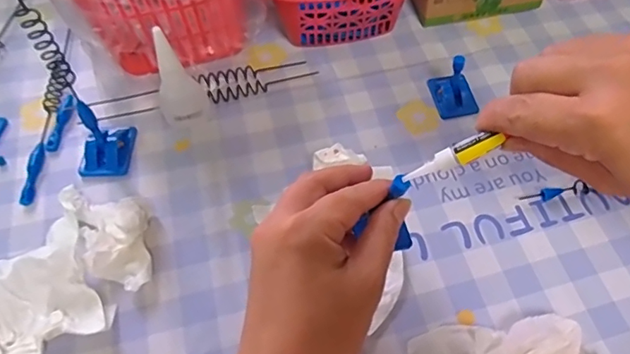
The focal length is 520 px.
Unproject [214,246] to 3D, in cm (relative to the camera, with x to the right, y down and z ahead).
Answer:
(-6.8, 4.8, 38.1)

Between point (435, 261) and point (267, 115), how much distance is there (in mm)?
183

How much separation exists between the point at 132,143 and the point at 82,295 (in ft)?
0.411

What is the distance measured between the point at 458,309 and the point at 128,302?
21.6 cm

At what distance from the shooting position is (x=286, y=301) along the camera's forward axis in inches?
9.72

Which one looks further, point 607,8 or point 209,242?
point 607,8

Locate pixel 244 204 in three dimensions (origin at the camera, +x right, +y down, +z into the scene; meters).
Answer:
(-0.050, 0.020, 0.396)

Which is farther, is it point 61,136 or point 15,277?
point 61,136

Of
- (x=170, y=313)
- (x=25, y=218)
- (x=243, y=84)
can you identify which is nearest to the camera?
(x=170, y=313)

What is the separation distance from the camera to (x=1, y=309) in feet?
1.164

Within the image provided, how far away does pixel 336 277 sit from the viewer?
0.841 ft

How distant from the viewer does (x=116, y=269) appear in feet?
1.200

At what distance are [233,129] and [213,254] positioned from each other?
109 millimetres

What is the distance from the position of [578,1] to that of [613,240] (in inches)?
10.43

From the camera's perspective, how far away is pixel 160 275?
37.1cm

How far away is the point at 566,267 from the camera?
35.4 centimetres

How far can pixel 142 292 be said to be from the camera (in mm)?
365

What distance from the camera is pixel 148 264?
1.212ft

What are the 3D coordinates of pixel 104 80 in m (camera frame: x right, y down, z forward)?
(-0.169, -0.080, 0.448)

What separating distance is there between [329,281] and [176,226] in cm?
17.3

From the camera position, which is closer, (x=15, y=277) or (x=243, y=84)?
(x=15, y=277)

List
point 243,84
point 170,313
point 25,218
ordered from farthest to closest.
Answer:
1. point 243,84
2. point 25,218
3. point 170,313

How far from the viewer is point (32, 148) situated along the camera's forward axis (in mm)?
435
